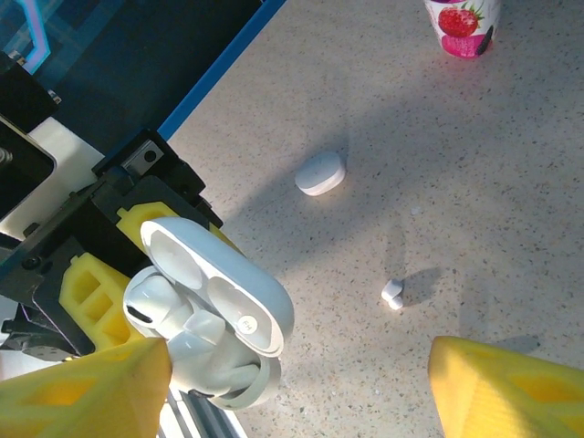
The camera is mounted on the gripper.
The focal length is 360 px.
The spot at pixel (45,173) — depth?
approximately 5.8 inches
The strawberry cup at (461,22) — depth?
approximately 14.0 inches
The loose earbud at (392,294) — depth?
approximately 12.9 inches
The spot at pixel (120,208) — depth?
approximately 5.7 inches
The spot at pixel (359,221) — depth?
approximately 15.3 inches
The spot at pixel (404,358) — depth?
approximately 12.3 inches
Depth to the spot at pixel (26,245), please.
approximately 5.8 inches
From where the camera is, is the spot at pixel (461,365) the more distant one compared to the spot at pixel (257,359)? Return a boolean.
false
